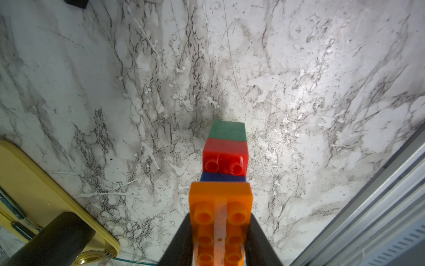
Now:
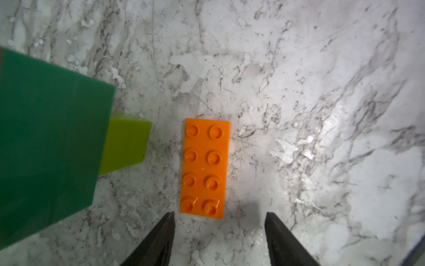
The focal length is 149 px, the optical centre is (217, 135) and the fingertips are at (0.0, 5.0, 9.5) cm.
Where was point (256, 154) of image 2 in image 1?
[309, 127]
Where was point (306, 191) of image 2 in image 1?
[338, 139]
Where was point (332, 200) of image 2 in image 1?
[353, 141]
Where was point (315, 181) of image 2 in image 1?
[344, 133]
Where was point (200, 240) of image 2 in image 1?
[278, 175]
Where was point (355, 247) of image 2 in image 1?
[363, 159]
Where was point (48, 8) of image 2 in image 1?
[147, 64]
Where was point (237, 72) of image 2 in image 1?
[295, 82]
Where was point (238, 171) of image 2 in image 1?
[298, 138]
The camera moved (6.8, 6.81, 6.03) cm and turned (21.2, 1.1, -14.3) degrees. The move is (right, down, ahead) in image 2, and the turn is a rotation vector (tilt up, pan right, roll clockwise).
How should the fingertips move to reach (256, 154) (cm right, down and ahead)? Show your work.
In image 1: (309, 127)
Lens distortion: small
Corrected for the turn = (309, 127) rotated by (-21.2, -1.1, 14.3) degrees = (304, 208)
Shift in y = 208 - 154 = 54 px
Pixels from centre = 208 - 135 = 73 px
Depth = (focal length · move down - pixels from centre · move ahead) / shift = (149 · 6.81 - 73 · 6.03) / 54 = (1014.69 - 440.19) / 54 = 574.5 / 54 = 10.6 cm
Right of the camera = (x - centre x) · depth / focal length = (256 - 217) · 10.6 / 149 = 2.8 cm
Down from the camera = (y - centre y) · depth / focal length = (154 - 135) · 10.6 / 149 = 1.4 cm
Offset = (right, down, depth) - fingertips = (2.8, 1.4, 10.6) - (0.0, 5.0, 9.5) = (2.8, -3.6, 1.1) cm
Between the fingers? no
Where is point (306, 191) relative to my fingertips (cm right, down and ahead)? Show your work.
In image 1: (338, 139)
Lens distortion: small
Corrected for the turn = (338, 139) rotated by (-21.2, -1.1, 14.3) degrees = (336, 231)
Shift in y = 231 - 191 = 40 px
Pixels from centre = 231 - 135 = 96 px
Depth = (focal length · move down - pixels from centre · move ahead) / shift = (149 · 6.81 - 96 · 6.03) / 40 = (1014.69 - 578.88) / 40 = 435.81 / 40 = 10.9 cm
Right of the camera ≈ 6.6 cm
Down from the camera ≈ 3.8 cm
Offset = (right, down, depth) - fingertips = (6.6, 3.8, 10.9) - (0.0, 5.0, 9.5) = (6.6, -1.2, 1.4) cm
Between the fingers? no
